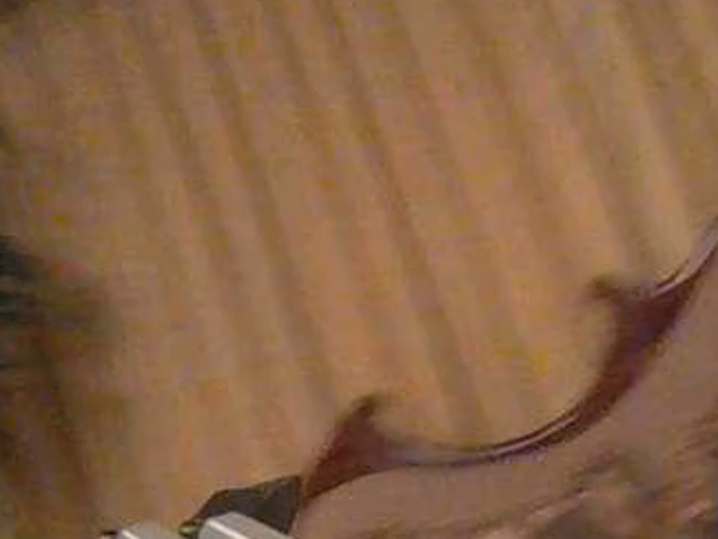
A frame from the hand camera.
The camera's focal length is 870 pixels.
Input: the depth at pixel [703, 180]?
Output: ~1.98 m.
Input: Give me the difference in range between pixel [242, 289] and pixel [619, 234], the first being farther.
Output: ~0.33 m.
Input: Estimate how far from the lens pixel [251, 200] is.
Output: ~2.35 m.
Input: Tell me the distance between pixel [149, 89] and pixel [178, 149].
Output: ~0.18 m.
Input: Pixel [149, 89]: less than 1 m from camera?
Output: No.
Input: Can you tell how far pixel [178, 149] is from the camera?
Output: ~2.41 m.
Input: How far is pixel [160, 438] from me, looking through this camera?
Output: ~2.45 m.
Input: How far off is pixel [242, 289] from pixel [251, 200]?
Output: ~0.24 m.
